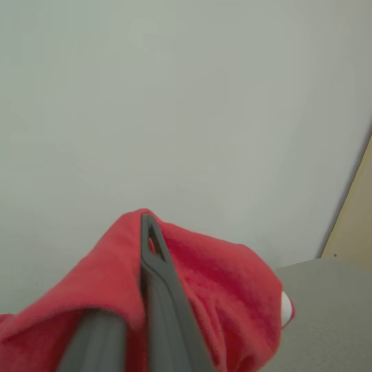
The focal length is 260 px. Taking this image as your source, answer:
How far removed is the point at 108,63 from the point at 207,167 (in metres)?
0.341

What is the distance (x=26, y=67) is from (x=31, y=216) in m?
0.287

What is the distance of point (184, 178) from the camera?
0.660m

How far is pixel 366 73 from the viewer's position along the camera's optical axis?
891 mm

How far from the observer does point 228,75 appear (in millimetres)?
636

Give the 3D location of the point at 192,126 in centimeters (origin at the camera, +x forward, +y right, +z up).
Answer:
(62.6, 1.1, 14.2)

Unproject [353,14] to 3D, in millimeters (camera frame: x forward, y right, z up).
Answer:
(781, 453, 469)

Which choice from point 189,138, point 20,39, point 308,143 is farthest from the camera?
point 308,143

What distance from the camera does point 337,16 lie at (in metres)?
0.754

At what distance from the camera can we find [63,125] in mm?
477

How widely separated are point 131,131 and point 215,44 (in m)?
0.267

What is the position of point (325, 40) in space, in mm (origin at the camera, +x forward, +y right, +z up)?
(761, 369, 389)

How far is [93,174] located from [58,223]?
0.136 metres

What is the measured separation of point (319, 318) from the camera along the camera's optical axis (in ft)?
1.587

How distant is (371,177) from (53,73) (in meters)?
1.114

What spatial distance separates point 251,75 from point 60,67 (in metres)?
0.446

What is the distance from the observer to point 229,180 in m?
0.737

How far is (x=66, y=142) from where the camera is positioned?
1.603ft

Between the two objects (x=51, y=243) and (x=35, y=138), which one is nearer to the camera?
(x=35, y=138)

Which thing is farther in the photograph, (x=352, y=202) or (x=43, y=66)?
(x=352, y=202)

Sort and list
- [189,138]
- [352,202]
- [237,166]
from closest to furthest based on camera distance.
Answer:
[189,138], [237,166], [352,202]

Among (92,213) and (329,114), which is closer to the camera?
(92,213)

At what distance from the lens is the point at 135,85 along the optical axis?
1.741 ft
